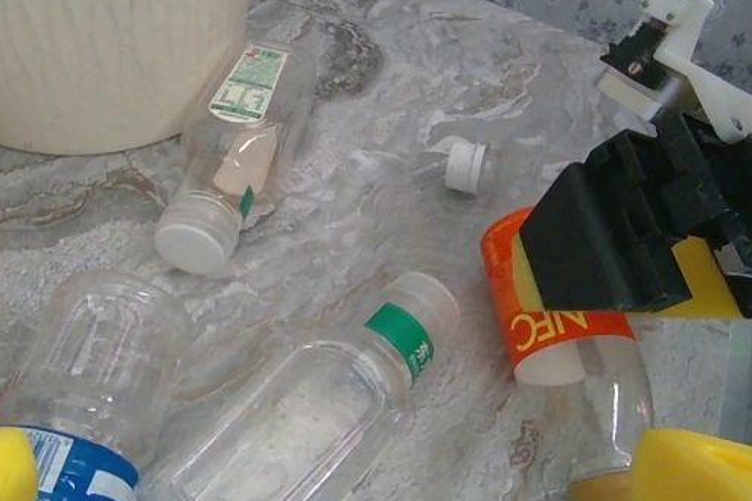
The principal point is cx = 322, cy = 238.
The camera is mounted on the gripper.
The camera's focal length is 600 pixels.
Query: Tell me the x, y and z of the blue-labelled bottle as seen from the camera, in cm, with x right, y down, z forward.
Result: (-8.0, 8.6, 19.6)
